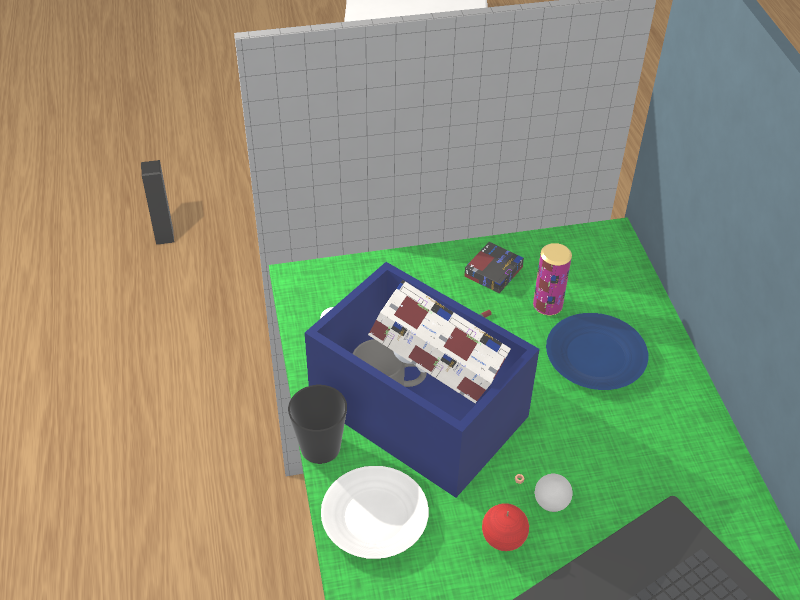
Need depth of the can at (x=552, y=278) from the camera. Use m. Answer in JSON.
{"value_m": 1.84}

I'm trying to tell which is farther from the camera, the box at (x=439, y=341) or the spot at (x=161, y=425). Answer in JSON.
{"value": "spot at (x=161, y=425)"}

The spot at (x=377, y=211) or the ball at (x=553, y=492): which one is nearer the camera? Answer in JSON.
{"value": "ball at (x=553, y=492)"}

